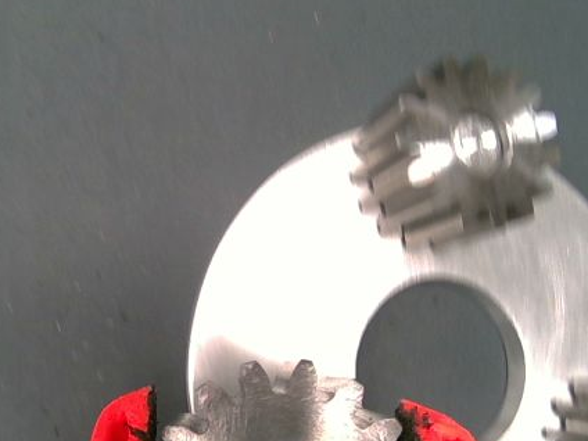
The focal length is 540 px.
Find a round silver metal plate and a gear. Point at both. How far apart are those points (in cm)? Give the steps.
Round silver metal plate: at (303, 272), depth ≈ 14.5 cm
Gear: at (456, 157), depth ≈ 12.6 cm
Offset in the image plane ≈ 4.2 cm
Depth offset = 14.5 - 12.6 = 1.9 cm
Distance = √(offset in the image plane² + depth offset²) = √(4.2² + 1.9²) = 4.6 cm
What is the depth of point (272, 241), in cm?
14.5
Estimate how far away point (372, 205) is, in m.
0.146
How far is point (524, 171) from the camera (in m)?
0.128
